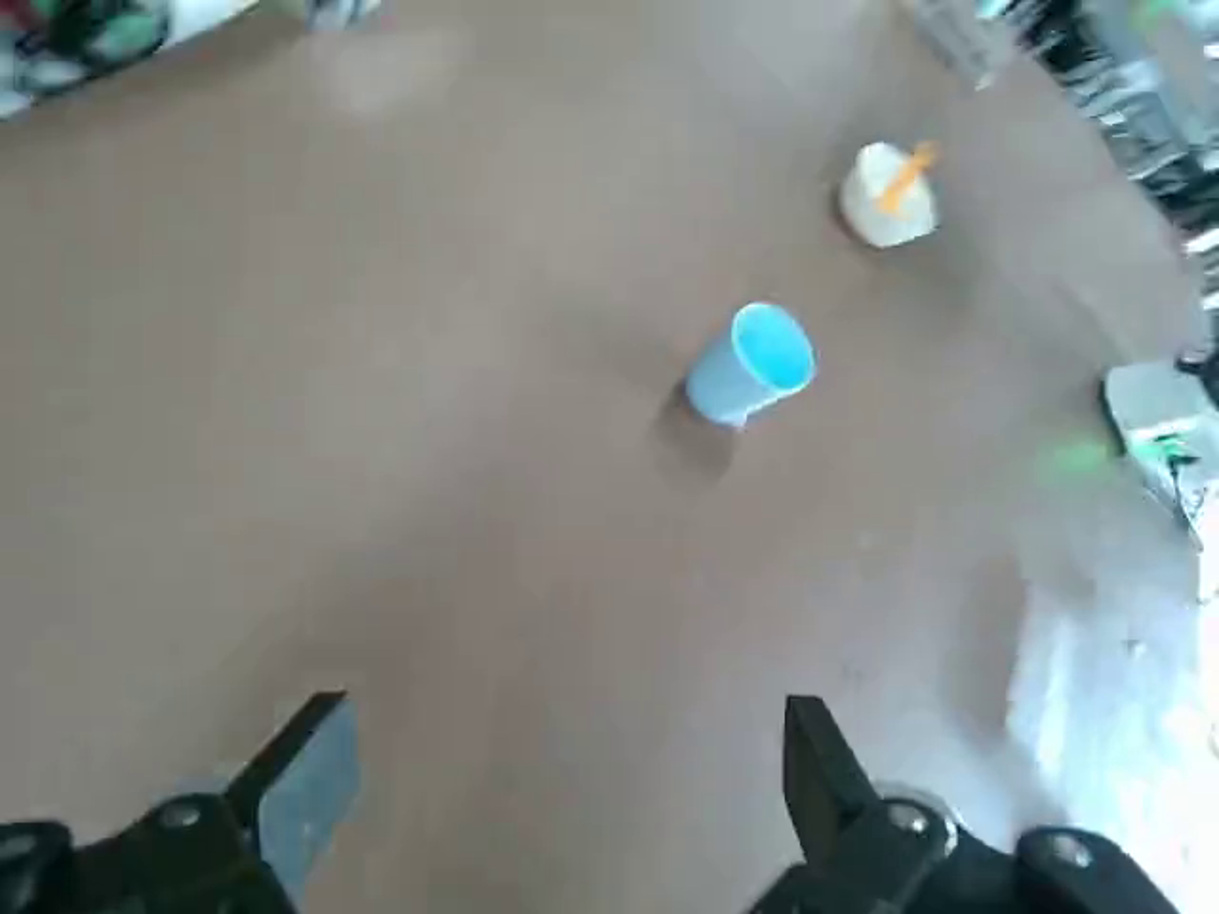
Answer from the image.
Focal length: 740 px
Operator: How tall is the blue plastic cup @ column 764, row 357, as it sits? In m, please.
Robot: 0.086 m.
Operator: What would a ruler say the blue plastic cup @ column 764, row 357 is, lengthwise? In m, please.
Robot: 0.105 m.
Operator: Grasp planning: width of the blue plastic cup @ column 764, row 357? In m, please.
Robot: 0.068 m.
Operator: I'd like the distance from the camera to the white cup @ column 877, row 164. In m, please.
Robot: 0.832 m.
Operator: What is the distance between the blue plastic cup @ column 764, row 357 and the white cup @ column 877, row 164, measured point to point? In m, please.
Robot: 0.389 m.
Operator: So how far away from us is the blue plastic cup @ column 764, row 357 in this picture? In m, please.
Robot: 0.597 m.
